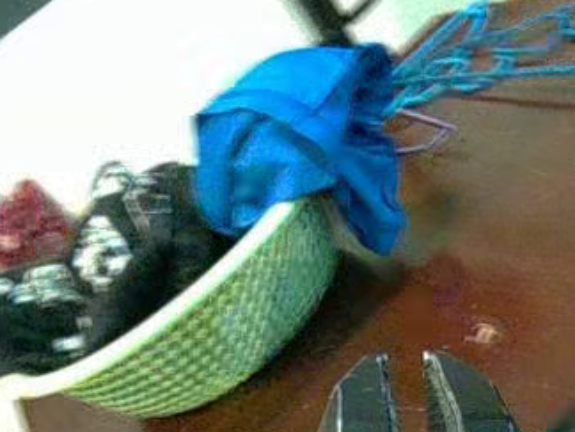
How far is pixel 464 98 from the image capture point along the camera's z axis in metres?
0.631

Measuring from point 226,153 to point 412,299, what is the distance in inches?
5.99

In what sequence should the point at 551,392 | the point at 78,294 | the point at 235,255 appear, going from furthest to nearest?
the point at 78,294 → the point at 235,255 → the point at 551,392

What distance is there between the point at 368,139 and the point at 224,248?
0.423ft

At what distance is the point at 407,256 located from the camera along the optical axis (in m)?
0.482

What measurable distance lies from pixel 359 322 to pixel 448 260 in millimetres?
69

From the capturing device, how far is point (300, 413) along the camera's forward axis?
41.9 centimetres

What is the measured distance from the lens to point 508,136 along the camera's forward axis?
1.734 ft

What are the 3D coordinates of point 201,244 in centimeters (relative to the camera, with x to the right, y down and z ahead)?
(-5.9, 2.0, 50.8)

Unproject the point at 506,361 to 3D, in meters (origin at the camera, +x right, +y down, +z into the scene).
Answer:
(0.108, 0.071, 0.340)

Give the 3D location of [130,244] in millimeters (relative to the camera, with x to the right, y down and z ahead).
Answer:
(-106, 20, 499)

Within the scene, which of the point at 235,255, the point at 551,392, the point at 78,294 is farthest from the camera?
the point at 78,294

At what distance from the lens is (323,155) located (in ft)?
1.443

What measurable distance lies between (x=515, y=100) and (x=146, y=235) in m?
0.303

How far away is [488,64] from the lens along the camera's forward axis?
2.148ft

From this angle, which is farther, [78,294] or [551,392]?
[78,294]

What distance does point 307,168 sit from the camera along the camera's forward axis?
0.445m

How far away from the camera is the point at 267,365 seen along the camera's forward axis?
48.6 cm

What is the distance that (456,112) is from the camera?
0.619m

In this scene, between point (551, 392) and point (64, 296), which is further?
point (64, 296)

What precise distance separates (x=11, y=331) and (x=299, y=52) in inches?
11.21

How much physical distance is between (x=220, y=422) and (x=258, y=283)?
0.336ft
